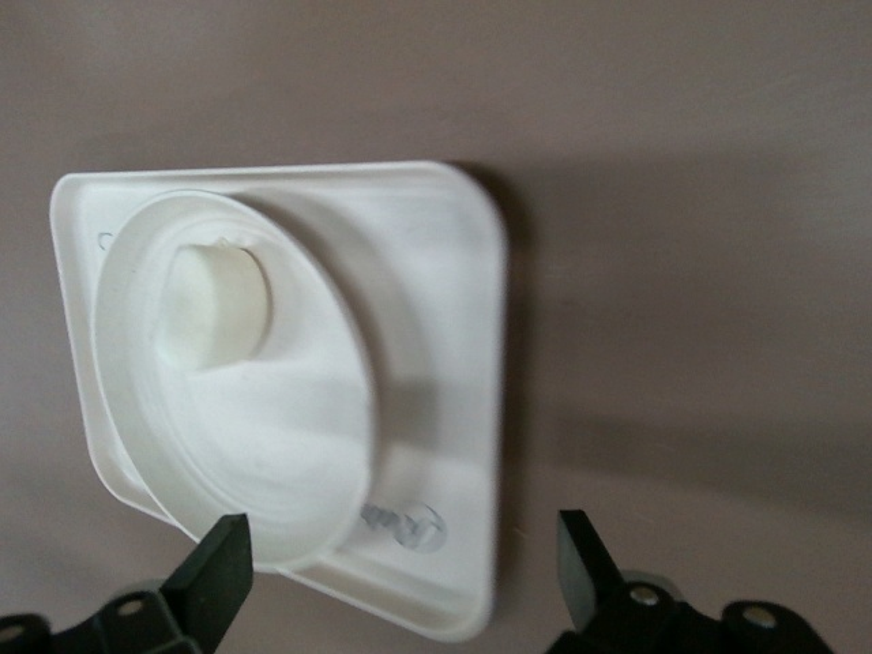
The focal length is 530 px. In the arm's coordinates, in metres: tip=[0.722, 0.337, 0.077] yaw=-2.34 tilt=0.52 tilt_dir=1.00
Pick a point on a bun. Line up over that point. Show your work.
Bun: pixel (215, 303)
Where the gripper would land: (498, 433)
Offset right in the picture ≈ -0.127 m
Offset up in the picture ≈ 0.054 m
Picture right, in the arm's axes = (cos(yaw), sin(yaw)) = (cos(-2.34), sin(-2.34)) = (-0.696, -0.718)
Picture up, in the arm's axes = (-sin(yaw), cos(yaw)) = (0.718, -0.696)
Move = offset right × picture right + offset up × picture up = -0.127 × (-0.696, -0.718) + 0.054 × (0.718, -0.696) = (0.127, 0.054) m
Target = tip + move = (0.722, 0.337) + (0.127, 0.054) = (0.849, 0.391) m
Length of the move = √(0.127² + 0.054²) = 0.138 m
Lined up before the move (within 0.02 m)? 0.138 ≥ 0.02, so no
